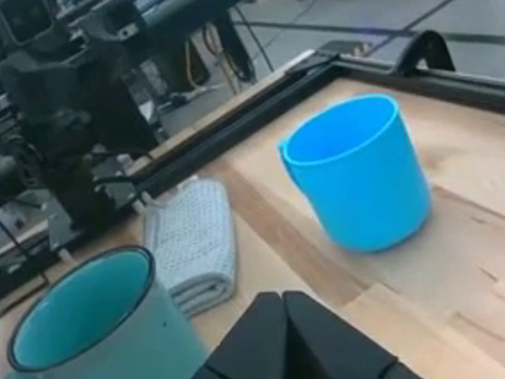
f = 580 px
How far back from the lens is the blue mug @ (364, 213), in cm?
40.0 centimetres
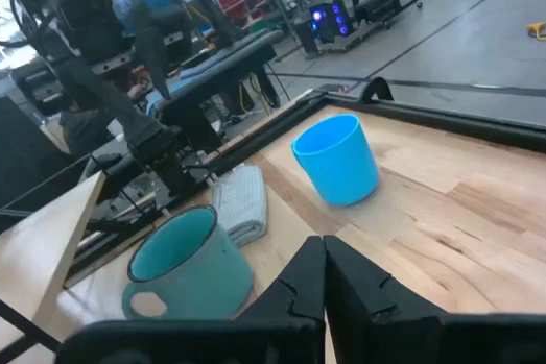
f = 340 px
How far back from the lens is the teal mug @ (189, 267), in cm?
32.5 centimetres
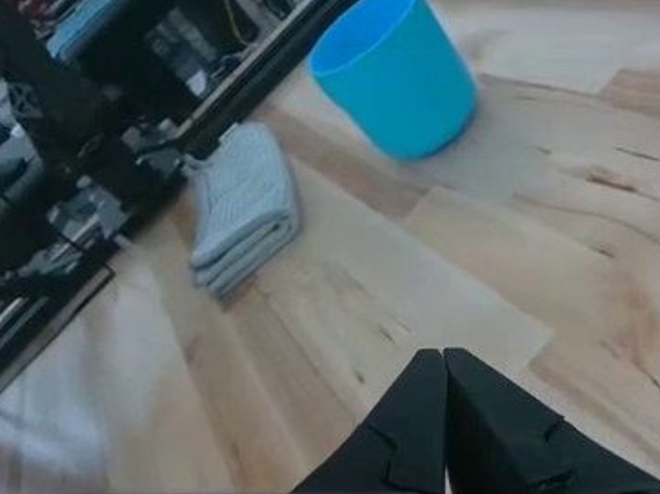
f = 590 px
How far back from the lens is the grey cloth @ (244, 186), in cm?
53.0 centimetres
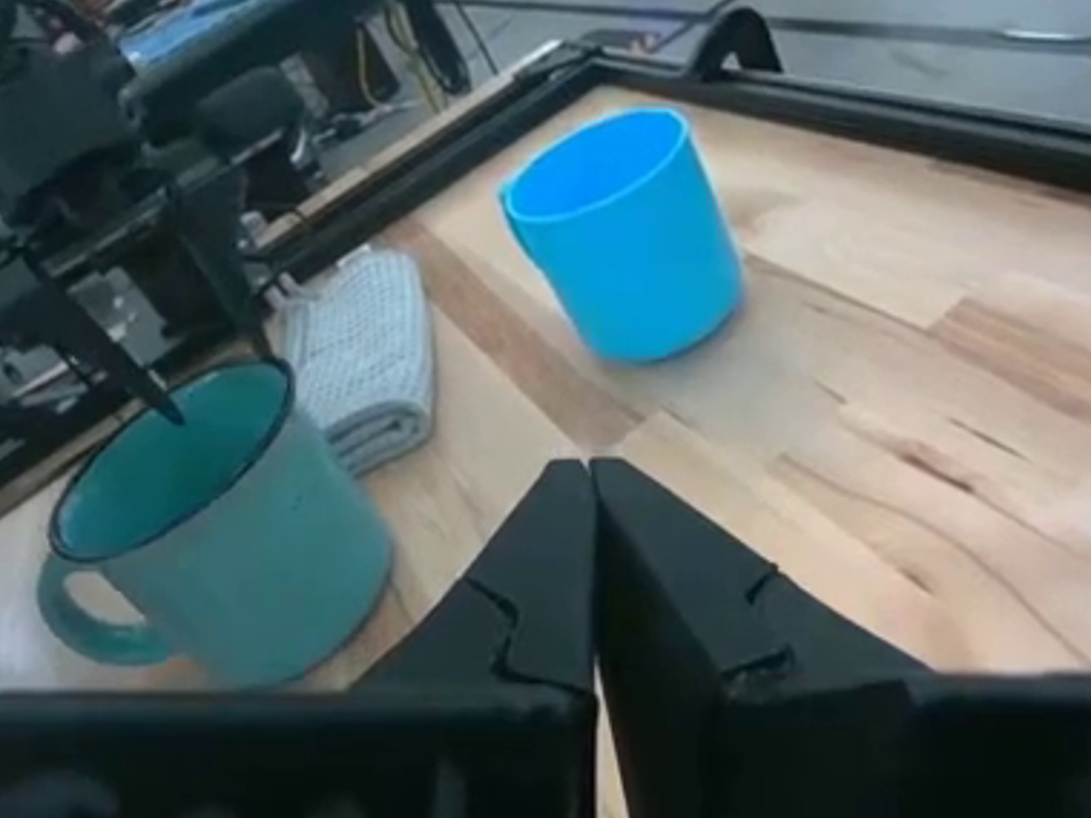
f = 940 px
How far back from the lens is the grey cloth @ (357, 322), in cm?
56.6 centimetres
